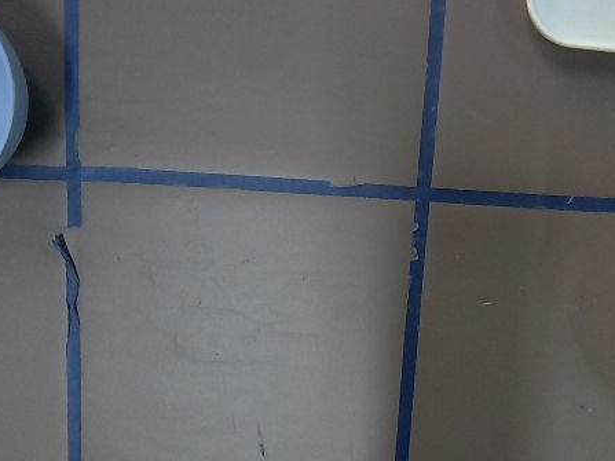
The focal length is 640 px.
What distance separates the point at (66, 244) from the camera? (Unit: cm) Round it. Return JSON.
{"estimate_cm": 46}
what depth is the point at (432, 351) at
(Unit: cm) Round it. Return JSON.
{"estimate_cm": 44}
Give me the depth of the point at (29, 40). (Unit: cm) Round it. Return JSON.
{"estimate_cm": 45}
What's the distance to the point at (120, 211) from the camera position? (Unit: cm) Round it. Return JSON.
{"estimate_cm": 45}
